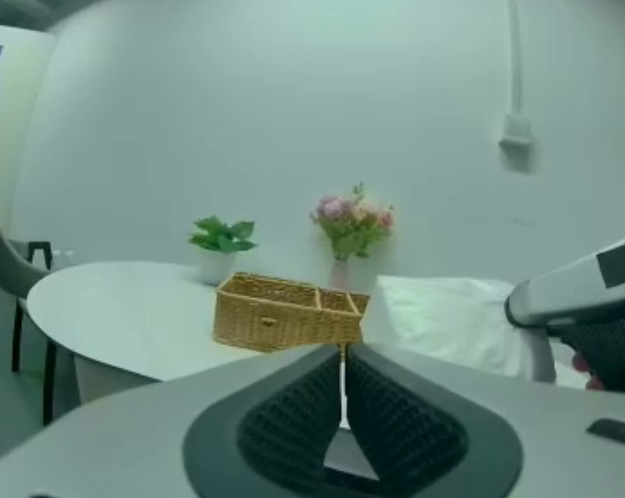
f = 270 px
From the camera's viewpoint, the closer of pixel column 421, row 186 and pixel column 503, row 327 is pixel column 503, row 327.
The distance from the camera to pixel column 212, row 244 is 722 millimetres.
The distance between the lens and pixel column 264, row 125 is 903 millimetres.
